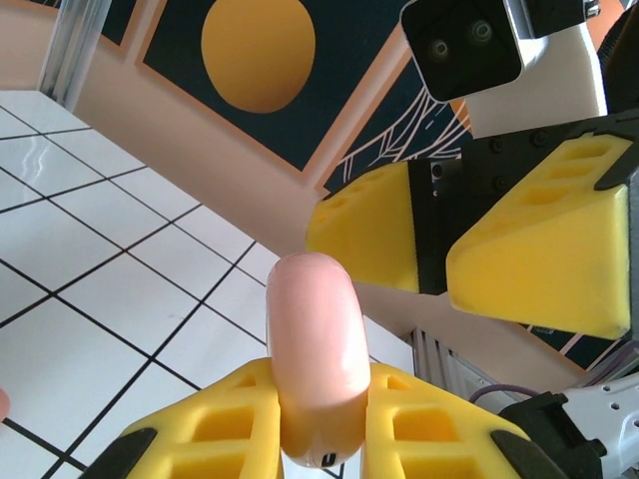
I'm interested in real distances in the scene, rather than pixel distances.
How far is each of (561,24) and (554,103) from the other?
0.089 ft

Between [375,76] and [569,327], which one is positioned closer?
[569,327]

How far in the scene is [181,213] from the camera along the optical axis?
55.0 centimetres

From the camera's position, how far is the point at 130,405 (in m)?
0.30

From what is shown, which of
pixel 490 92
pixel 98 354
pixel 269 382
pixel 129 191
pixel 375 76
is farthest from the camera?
pixel 375 76

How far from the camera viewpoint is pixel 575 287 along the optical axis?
0.279ft

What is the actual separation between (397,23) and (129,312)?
1.648ft

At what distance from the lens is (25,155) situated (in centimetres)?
45.6

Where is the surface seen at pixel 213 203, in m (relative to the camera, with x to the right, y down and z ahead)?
(-0.180, -0.067, 0.680)

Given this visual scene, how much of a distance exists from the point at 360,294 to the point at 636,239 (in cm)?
61.9

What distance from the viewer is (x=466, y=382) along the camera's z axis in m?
0.64

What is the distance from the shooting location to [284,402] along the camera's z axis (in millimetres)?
73

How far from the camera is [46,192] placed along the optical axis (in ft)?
1.40

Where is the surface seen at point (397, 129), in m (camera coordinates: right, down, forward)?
(0.121, -0.170, 0.595)

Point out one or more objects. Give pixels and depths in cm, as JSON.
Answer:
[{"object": "salmon-pink oval charging case", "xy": [314, 348], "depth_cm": 7.4}, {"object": "white tiled tabletop", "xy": [90, 329], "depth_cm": 32.9}]

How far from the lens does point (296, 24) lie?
0.57m

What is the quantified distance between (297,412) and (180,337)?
0.34 meters

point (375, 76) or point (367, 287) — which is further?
point (367, 287)
